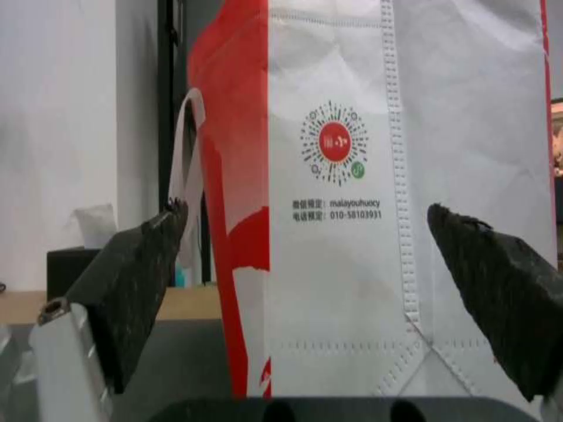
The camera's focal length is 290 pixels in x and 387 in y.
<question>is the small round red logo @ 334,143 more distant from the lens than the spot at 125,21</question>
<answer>No</answer>
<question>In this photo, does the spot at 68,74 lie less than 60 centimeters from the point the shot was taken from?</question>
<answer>No</answer>
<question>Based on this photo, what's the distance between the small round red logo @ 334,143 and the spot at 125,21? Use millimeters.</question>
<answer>949</answer>
